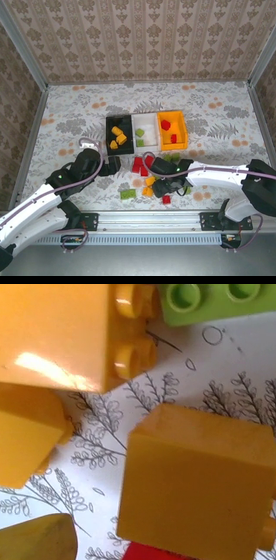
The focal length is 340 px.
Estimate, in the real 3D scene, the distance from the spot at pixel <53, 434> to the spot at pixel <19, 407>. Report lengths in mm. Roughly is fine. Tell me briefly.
Around 13 millimeters, point to point.
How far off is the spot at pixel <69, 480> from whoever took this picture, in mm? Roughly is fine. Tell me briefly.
Its depth is about 136 millimeters.
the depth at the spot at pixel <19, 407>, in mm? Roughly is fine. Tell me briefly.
109 millimeters or so.
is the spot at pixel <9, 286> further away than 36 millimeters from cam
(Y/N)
Y
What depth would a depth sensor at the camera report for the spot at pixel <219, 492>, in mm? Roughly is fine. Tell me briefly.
I'd estimate 85 millimeters.
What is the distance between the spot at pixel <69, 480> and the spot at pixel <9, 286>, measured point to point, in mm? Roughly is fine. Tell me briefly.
It's about 75 millimeters.
